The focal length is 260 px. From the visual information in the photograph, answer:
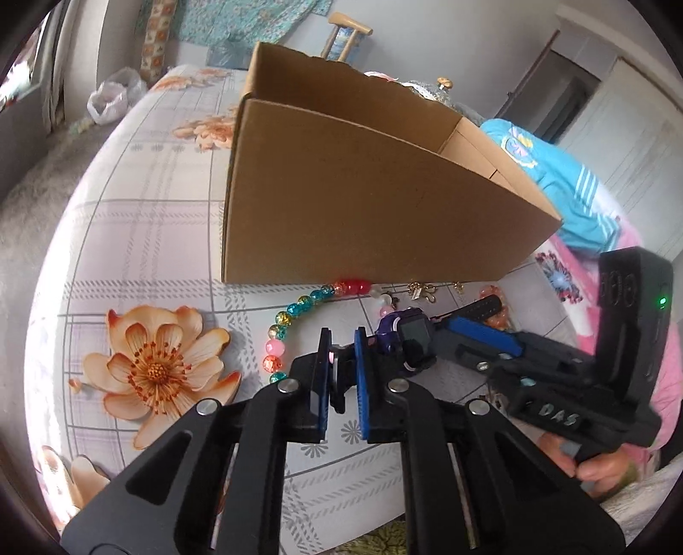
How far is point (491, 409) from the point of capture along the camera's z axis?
0.062 m

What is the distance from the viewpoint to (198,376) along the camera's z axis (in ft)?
0.370

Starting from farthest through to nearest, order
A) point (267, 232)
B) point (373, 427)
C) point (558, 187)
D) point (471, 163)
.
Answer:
point (558, 187), point (471, 163), point (267, 232), point (373, 427)

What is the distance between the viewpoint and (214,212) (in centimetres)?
18.0

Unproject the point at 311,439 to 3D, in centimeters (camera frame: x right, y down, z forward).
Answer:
(-0.9, 4.9, 6.5)

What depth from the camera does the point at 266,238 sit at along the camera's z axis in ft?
0.414

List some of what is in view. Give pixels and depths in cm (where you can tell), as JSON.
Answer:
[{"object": "blue garment", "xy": [559, 188], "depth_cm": 52.8}, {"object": "multicoloured bead bracelet", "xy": [295, 316]}]

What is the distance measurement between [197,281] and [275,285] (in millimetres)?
52

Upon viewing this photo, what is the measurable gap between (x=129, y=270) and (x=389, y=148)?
0.532 feet

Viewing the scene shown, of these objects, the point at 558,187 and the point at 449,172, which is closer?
the point at 449,172

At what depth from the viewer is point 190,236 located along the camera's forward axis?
15.9cm

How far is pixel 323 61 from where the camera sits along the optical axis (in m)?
0.225

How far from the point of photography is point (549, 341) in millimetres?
145

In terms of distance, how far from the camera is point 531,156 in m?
0.565

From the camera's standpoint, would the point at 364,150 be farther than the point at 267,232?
No

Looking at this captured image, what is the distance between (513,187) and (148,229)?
0.367 meters

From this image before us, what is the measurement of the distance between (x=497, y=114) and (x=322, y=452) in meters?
2.898

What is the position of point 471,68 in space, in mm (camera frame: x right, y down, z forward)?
(1192, -1905, 1672)
